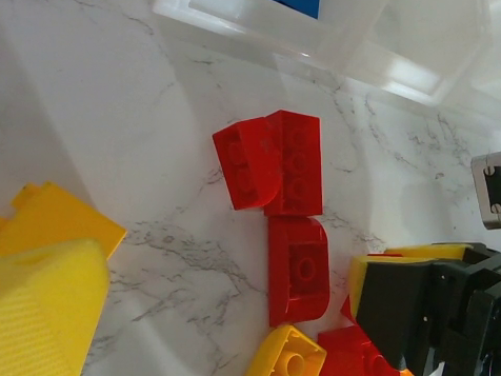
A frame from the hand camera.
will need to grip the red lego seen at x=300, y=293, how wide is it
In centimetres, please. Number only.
3.6
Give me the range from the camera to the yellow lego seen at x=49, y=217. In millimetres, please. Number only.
161
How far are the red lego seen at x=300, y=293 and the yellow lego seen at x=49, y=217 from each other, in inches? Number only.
5.4
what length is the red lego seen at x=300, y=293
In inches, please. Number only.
2.3
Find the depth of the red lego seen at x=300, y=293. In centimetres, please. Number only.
23.7
